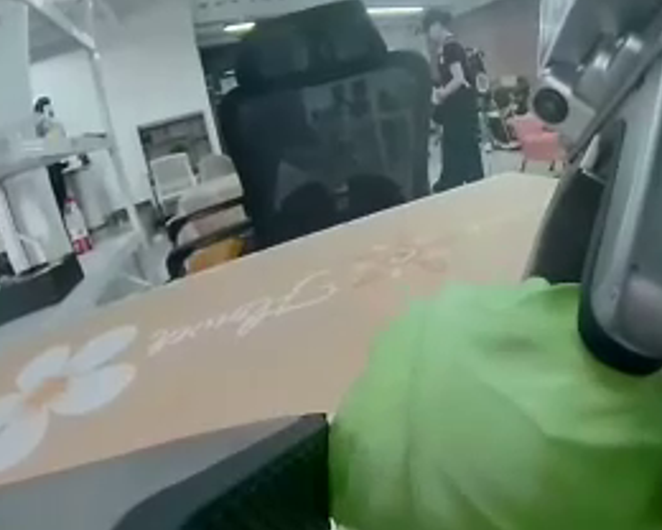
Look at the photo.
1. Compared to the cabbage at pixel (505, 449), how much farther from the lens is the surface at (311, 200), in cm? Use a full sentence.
The distance from the camera to the surface at (311, 200) exceeds that to the cabbage at pixel (505, 449) by 86.1 cm.
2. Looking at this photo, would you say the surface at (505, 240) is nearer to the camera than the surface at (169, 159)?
Yes.
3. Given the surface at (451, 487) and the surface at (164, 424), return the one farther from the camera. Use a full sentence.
Between the surface at (451, 487) and the surface at (164, 424), the more distant from the lens is the surface at (164, 424).
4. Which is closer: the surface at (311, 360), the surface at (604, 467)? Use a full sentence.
Out of the surface at (311, 360) and the surface at (604, 467), closest to the camera is the surface at (604, 467).
